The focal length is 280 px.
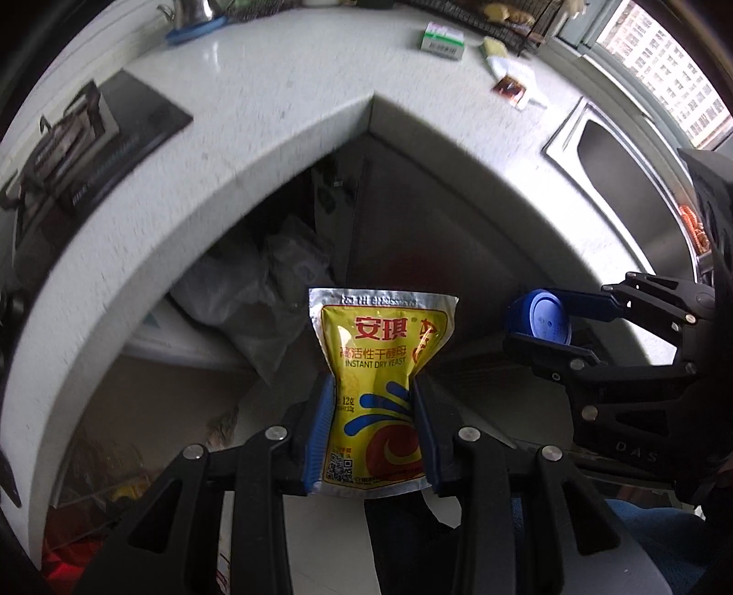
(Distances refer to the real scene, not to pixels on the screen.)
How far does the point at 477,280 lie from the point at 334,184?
25.1 centimetres

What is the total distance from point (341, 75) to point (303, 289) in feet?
1.93

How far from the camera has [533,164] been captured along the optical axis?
20.7 centimetres

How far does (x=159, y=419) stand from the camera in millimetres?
378

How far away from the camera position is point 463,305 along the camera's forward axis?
429 millimetres

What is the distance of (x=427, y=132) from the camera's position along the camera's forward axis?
0.21m

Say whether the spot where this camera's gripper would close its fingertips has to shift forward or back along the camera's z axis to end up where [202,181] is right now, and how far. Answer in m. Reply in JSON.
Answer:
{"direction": "forward", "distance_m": 0.029}

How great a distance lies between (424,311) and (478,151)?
173 mm

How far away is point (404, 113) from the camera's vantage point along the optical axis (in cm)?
20.9

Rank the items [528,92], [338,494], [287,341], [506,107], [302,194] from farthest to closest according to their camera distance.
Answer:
1. [287,341]
2. [302,194]
3. [528,92]
4. [506,107]
5. [338,494]

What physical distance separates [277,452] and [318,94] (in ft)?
0.88

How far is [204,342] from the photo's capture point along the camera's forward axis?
486 millimetres

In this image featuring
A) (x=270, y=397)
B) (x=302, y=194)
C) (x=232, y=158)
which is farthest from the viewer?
(x=270, y=397)

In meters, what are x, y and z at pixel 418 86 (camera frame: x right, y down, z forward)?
(0.049, -0.227, 0.220)

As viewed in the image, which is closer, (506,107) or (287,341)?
(506,107)

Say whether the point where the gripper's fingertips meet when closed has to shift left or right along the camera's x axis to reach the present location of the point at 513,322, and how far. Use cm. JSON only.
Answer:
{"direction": "right", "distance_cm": 8.1}

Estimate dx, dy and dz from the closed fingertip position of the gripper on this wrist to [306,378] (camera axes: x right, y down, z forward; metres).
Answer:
(-0.214, 0.206, 0.770)

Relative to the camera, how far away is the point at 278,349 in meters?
0.76

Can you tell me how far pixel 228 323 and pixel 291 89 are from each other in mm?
557

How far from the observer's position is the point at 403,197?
31.9 centimetres

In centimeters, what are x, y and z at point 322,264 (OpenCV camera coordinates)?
(-12.5, -11.0, 71.8)

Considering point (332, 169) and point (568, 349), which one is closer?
point (568, 349)

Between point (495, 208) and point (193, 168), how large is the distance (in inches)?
10.08

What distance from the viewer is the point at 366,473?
97 mm

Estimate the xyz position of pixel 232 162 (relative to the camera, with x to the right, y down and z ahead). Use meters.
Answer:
(-0.101, -0.105, 0.167)

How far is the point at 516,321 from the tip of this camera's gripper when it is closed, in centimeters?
8.6

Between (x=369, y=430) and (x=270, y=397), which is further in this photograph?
(x=270, y=397)
